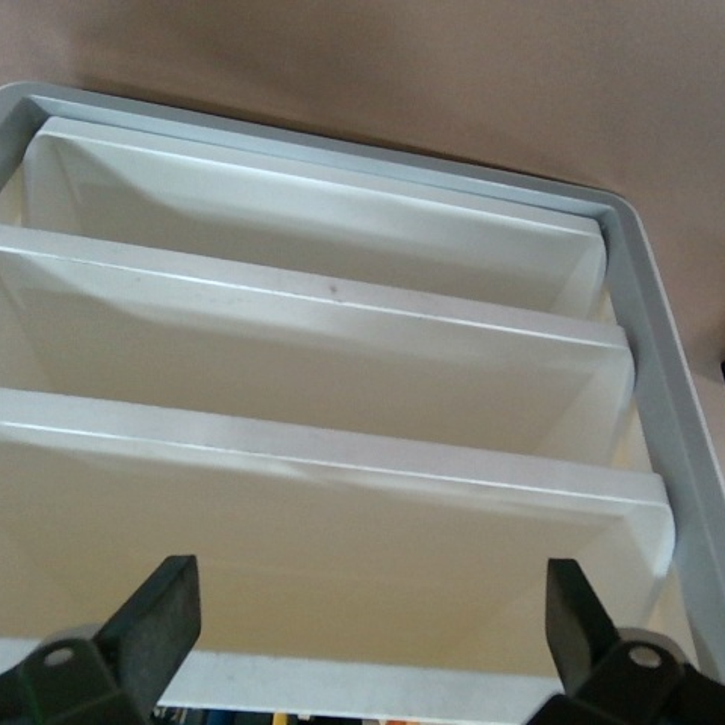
- Could you estimate how far the white tray at x=55, y=313 is from the fingertips of the gripper? A rough figure will do.
- 0.17 m.
